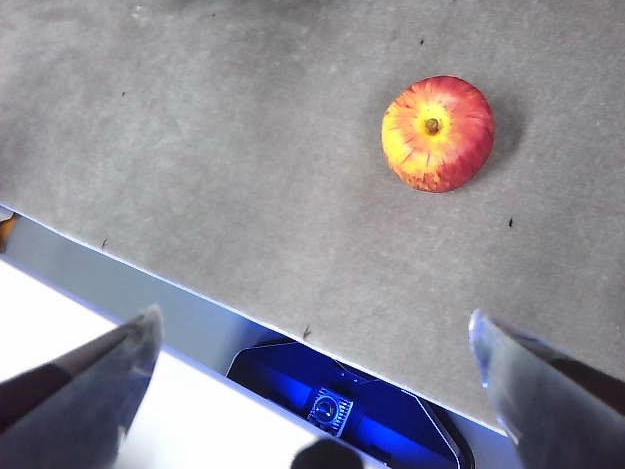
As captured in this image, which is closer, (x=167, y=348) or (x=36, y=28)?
(x=167, y=348)

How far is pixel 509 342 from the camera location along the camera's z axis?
0.112m

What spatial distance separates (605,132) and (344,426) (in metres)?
0.763

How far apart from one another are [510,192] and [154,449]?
12.63 inches

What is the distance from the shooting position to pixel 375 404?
904 mm

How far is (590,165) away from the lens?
11.61 inches

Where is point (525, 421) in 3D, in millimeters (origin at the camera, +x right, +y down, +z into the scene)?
(50, 44, 106)

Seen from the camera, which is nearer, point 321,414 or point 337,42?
point 337,42

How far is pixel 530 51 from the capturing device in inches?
13.00

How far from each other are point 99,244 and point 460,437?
2.521 feet

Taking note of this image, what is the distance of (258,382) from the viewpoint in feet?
3.403

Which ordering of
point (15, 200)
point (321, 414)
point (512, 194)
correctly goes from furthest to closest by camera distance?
1. point (321, 414)
2. point (15, 200)
3. point (512, 194)

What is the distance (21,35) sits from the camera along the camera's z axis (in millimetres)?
563

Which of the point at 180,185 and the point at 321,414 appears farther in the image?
the point at 321,414

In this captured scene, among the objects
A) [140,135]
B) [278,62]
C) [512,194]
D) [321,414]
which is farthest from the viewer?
[321,414]

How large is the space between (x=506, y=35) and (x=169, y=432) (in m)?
0.393

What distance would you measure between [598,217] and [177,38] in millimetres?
410

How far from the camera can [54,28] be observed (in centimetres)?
54.2

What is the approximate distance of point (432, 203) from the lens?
326 millimetres

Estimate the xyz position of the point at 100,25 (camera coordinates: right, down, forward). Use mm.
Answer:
(-238, -235, 512)

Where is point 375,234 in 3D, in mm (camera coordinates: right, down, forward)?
(47, 0, 335)

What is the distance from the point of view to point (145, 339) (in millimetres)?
118

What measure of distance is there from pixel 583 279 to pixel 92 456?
11.10 inches
